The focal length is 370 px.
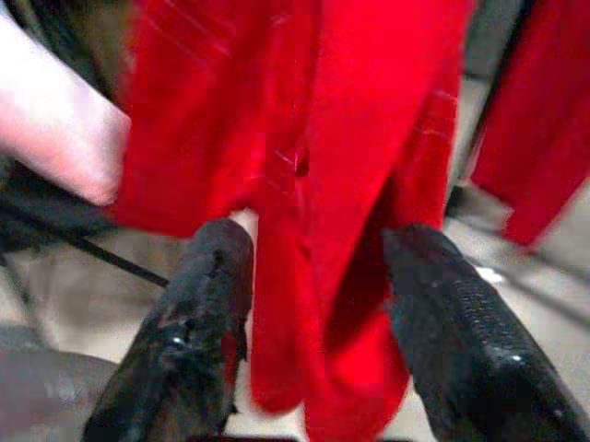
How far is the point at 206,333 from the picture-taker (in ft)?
0.20

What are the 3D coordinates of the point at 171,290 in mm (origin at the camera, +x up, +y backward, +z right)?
(-13, -67, -22)

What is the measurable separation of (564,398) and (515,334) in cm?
1.0

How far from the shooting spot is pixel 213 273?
0.07 meters

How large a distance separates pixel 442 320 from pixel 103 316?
920 mm

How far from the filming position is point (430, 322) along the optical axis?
0.07 metres

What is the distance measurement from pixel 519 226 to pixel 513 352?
906 millimetres

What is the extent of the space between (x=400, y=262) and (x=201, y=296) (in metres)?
0.05

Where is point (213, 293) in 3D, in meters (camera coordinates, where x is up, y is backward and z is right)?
(-0.014, -0.066, -0.014)

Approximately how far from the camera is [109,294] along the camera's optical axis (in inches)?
34.10

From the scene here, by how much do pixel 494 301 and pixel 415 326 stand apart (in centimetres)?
1.7

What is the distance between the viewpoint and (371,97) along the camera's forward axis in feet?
0.28

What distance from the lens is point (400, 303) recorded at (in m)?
0.08

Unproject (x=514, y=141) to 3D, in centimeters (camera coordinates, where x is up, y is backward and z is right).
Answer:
(17.7, -84.8, 52.0)

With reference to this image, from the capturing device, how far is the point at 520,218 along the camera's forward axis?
32.37 inches

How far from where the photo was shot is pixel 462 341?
6.0 cm

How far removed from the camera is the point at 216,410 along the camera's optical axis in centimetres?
6.2
